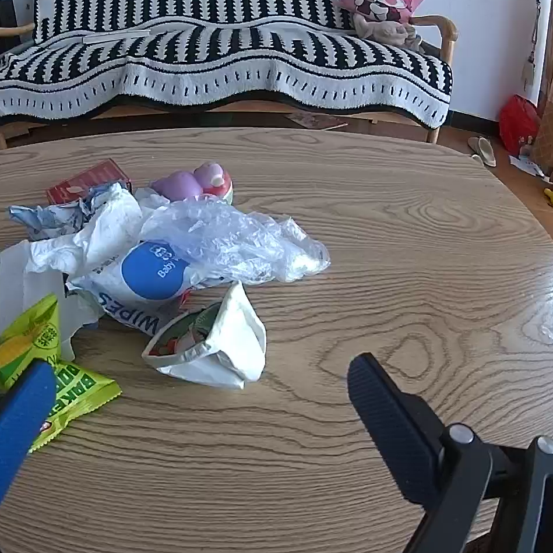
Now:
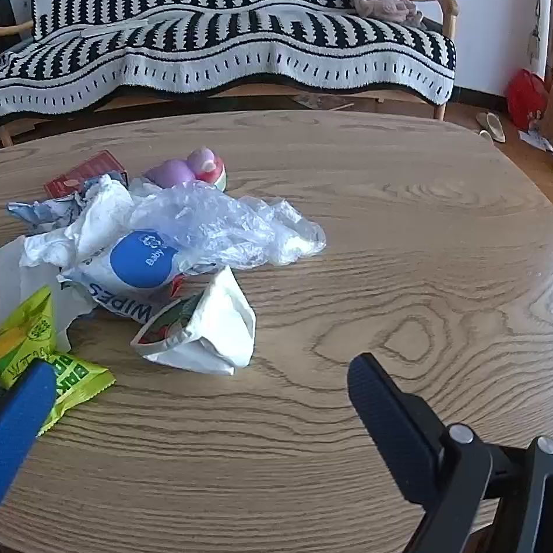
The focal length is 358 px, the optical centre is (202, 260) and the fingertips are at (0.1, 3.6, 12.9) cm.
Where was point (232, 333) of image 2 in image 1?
[245, 348]
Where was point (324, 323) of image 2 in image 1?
[329, 339]
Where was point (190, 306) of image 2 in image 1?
[204, 319]
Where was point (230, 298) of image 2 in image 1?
[242, 312]
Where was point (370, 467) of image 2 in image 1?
[375, 479]
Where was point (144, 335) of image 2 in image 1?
[153, 347]
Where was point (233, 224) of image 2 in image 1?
[245, 239]
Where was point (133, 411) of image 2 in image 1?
[139, 423]
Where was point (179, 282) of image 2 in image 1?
[186, 295]
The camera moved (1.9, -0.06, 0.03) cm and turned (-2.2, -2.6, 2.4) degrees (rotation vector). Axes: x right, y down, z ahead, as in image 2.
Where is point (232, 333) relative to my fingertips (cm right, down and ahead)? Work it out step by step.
Match in image 1: (245, 348)
Lens distortion: small
Corrected for the turn = (245, 348) rotated by (2.2, 2.6, -2.4) degrees = (265, 332)
Disparity in x = 265 − 232 = 33 px
Pixels from centre = 265 − 202 = 63 px
Depth = (focal length × move right − pixels from centre × move ahead) / disparity = (358 × 1.9 − 63 × 0.03) / 33 = (680.2 − 1.89) / 33 = 678.31 / 33 = 20.6 cm
Right of the camera = (x − centre x) × depth / focal length = (232 − 202) × 20.6 / 358 = 1.7 cm
Down from the camera = (y − centre y) × depth / focal length = (333 − 260) × 20.6 / 358 = 4.2 cm
Offset = (right, down, depth) − fingertips = (1.7, 4.2, 20.6) − (0.1, 3.6, 12.9) = (1.6, 0.6, 7.7) cm
Between the fingers? no
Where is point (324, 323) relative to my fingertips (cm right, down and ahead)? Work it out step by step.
Match in image 1: (329, 339)
Lens distortion: small
Corrected for the turn = (329, 339) rotated by (2.2, 2.6, -2.4) degrees = (350, 320)
Disparity in x = 350 − 324 = 26 px
Pixels from centre = 350 − 202 = 148 px
Depth = (focal length × move right − pixels from centre × move ahead) / disparity = (358 × 1.9 − 148 × 0.03) / 26 = (680.2 − 4.44) / 26 = 675.76 / 26 = 26.0 cm
Right of the camera ≈ 9.4 cm
Down from the camera ≈ 4.8 cm
Offset = (right, down, depth) − fingertips = (9.4, 4.8, 26.0) − (0.1, 3.6, 12.9) = (9.3, 1.2, 13.1) cm
Between the fingers? no
